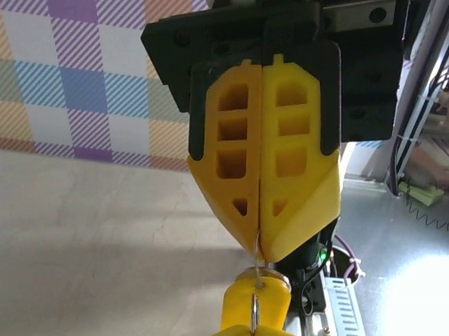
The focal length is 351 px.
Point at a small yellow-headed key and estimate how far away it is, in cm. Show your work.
Pixel: (273, 306)
Opposite edges: (223, 298), (291, 297)
Span in the image = sqrt((291 - 223)^2 + (298 - 297)^2) = 68 px
Physical span: about 2.2 cm
Depth = focal length * physical span / span in the image = 351 * 2.2 / 68 = 11.4 cm
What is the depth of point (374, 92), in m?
0.15
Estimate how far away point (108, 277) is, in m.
0.50
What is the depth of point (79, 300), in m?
0.46
